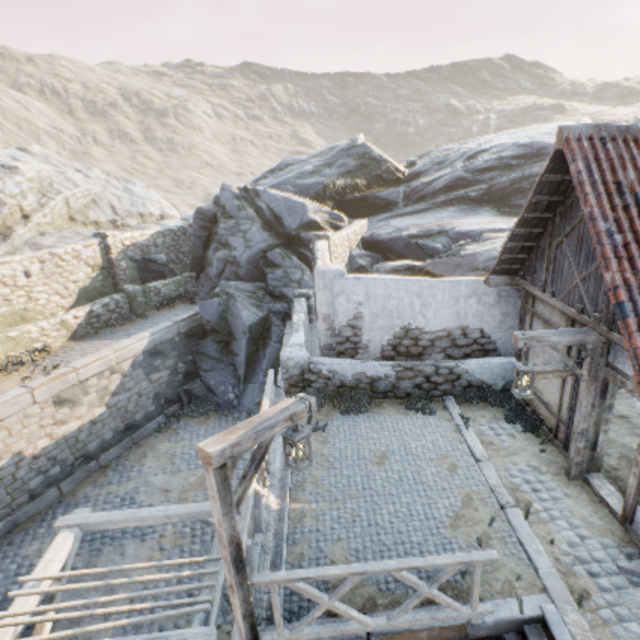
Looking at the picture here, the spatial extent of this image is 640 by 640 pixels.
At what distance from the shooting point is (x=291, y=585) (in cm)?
548

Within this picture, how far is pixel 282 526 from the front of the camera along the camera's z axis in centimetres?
788

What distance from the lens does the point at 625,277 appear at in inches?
238

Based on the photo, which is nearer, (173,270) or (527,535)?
(527,535)

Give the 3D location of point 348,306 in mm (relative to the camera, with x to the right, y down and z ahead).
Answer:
(768, -291, 12159)

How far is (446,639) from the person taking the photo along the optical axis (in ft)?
19.1

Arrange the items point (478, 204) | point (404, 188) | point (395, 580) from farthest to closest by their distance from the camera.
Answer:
point (404, 188)
point (478, 204)
point (395, 580)

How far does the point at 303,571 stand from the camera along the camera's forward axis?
217 inches

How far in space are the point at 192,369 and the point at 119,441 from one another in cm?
421

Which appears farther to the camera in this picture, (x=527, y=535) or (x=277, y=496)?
(x=277, y=496)

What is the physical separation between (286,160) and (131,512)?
25297 millimetres

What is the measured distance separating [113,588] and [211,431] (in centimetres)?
702

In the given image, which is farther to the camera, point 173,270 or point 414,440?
point 173,270

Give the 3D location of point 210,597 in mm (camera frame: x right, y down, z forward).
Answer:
(-1611, 4115, 6966)

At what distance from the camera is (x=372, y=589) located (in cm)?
650

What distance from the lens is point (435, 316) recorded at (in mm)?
11870

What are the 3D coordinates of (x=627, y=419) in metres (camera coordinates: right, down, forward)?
(7.15, 2.30, 10.20)

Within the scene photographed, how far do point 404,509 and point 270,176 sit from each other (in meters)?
25.9

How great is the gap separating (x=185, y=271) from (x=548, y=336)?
20.3 m

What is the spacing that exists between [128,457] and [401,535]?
12016mm

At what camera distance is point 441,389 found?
468 inches

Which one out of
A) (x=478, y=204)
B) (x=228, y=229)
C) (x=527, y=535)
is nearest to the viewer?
(x=527, y=535)

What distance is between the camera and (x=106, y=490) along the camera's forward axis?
15.0 m
